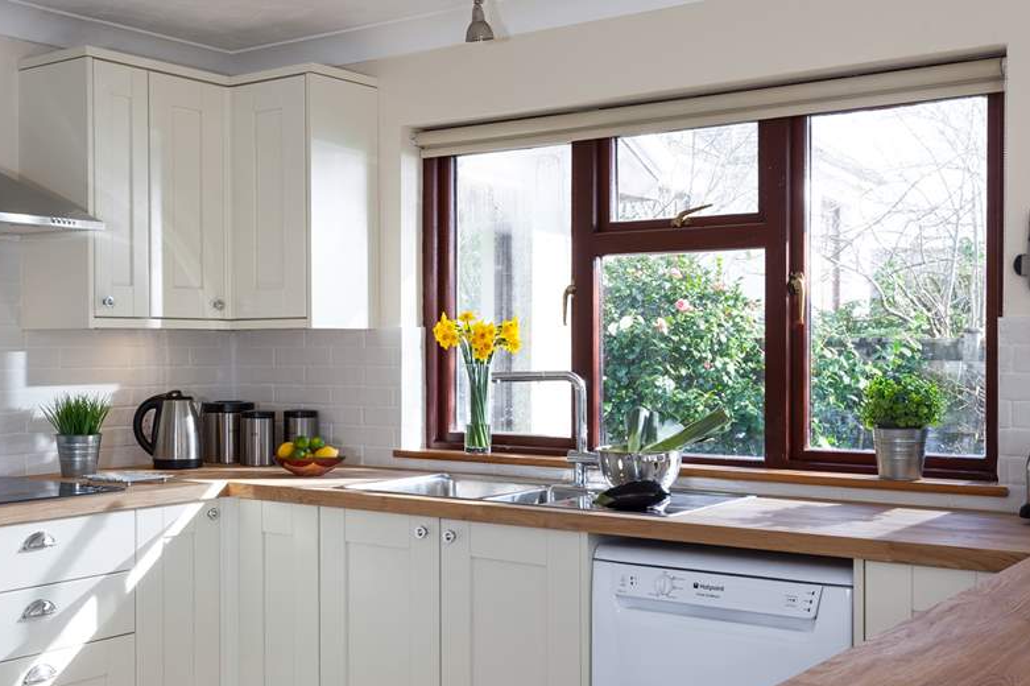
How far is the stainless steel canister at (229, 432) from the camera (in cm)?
452.0
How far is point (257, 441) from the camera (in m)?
4.48
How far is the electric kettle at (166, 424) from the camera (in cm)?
425.8
